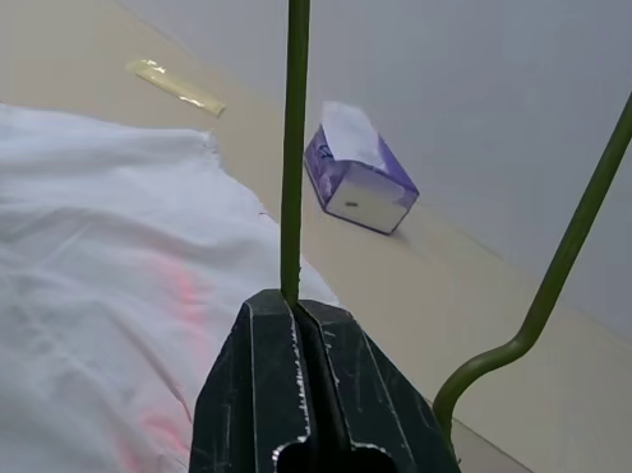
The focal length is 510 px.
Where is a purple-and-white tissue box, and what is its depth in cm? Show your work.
Position in the image: (361, 182)
Opposite edges: (320, 127), (393, 231)
Apparent size = sqrt((393 - 320)^2 + (231 - 127)^2) = 127 px
Actual size: about 13.9 cm
Distance = focal length * actual size / apparent size = 510 * 13.9 / 127 = 55.8 cm
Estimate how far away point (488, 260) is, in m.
0.651
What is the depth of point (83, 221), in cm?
31.8
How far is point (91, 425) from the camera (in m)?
0.217
